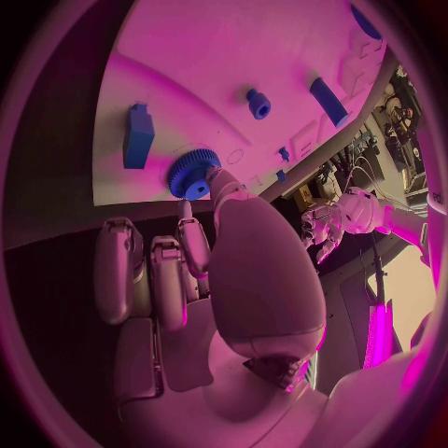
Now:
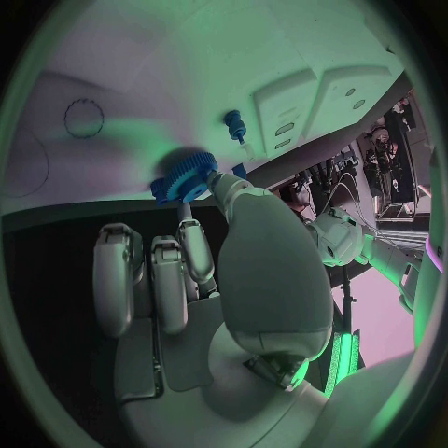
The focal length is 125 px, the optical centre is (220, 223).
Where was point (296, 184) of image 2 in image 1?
[322, 175]
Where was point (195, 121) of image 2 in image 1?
[268, 154]
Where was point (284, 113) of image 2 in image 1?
[305, 140]
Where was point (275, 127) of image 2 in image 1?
[301, 147]
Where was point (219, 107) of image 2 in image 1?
[278, 146]
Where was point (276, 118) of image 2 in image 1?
[302, 143]
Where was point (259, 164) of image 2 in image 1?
[292, 167]
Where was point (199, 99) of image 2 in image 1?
[272, 145]
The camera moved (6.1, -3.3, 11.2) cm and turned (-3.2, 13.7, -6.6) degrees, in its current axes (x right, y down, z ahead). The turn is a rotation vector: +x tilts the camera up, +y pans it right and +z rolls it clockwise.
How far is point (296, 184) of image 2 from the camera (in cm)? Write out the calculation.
In image 1: (322, 175)
Lens distortion: too large to triangulate
Estimated depth ≈ 132.8 cm
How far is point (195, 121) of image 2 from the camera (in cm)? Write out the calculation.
In image 1: (268, 154)
Lens distortion: too large to triangulate
Estimated depth ≈ 8.1 cm
